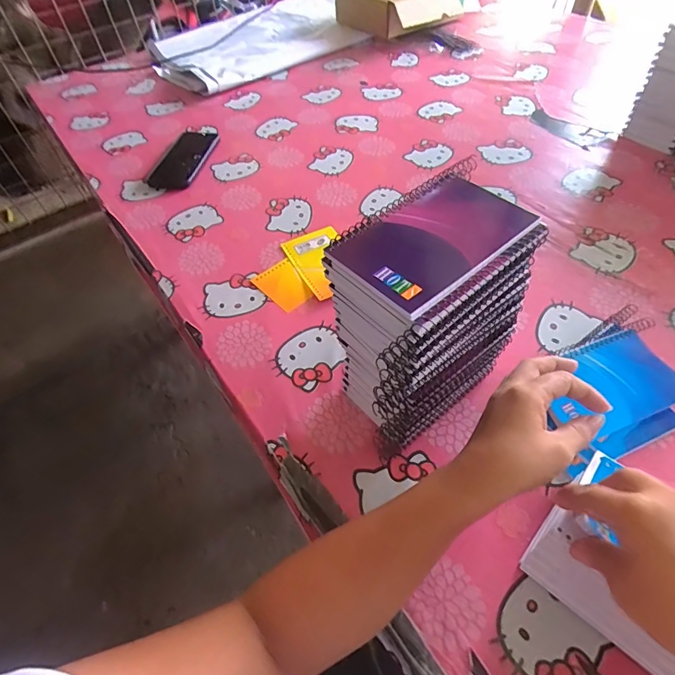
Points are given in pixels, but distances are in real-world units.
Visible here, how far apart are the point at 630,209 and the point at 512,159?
196mm

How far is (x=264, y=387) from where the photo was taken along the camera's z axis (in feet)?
1.500

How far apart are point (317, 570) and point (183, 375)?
131.2 cm

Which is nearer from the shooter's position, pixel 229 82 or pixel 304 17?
pixel 229 82

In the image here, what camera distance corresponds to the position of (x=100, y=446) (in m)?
1.565

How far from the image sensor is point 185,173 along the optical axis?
70.7cm

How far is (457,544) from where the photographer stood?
353mm

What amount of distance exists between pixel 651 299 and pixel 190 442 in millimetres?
1309

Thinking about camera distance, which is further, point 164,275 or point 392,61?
point 392,61

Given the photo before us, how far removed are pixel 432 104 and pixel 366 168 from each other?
0.255 m

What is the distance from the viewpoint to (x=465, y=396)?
1.414ft

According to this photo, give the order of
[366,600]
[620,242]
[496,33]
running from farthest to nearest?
[496,33] > [620,242] > [366,600]

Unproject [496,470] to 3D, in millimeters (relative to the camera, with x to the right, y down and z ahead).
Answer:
(106, 88, 280)

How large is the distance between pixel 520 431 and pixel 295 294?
0.324 meters

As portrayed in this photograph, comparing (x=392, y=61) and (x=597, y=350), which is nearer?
(x=597, y=350)

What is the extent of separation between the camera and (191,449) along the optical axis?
4.604 ft

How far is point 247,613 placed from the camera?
0.975 feet

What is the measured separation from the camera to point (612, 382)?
40.2 cm

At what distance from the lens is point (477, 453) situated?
0.960ft

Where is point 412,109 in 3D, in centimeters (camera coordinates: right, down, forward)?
(14.7, -44.6, 82.5)

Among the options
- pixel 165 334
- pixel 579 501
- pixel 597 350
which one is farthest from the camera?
pixel 165 334

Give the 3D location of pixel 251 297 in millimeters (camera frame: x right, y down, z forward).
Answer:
(-110, -50, 536)

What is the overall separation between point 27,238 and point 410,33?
1172 mm
